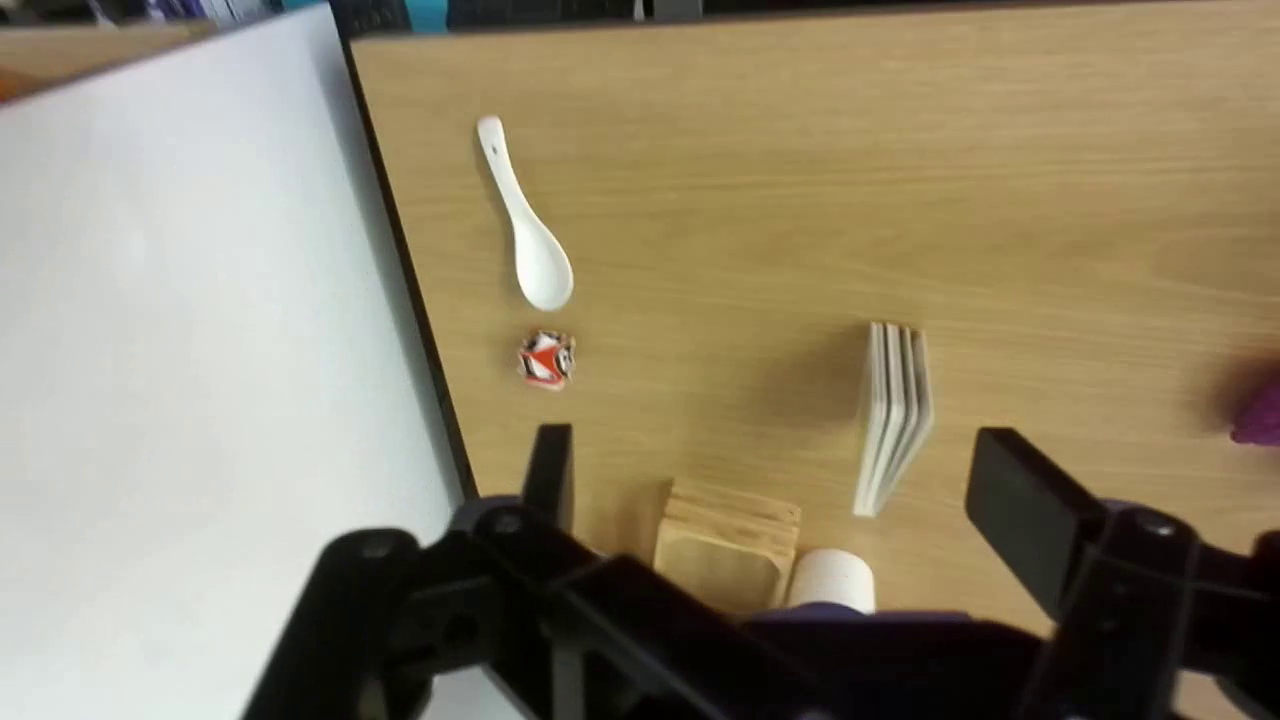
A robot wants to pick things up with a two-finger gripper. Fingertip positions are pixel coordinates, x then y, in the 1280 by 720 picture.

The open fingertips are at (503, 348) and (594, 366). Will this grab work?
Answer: Yes

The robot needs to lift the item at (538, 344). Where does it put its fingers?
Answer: [[515, 335], [582, 377]]

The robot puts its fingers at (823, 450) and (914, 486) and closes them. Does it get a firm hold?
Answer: Yes

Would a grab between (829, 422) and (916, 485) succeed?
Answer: Yes

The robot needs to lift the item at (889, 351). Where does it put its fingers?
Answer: [[839, 409], [930, 444]]

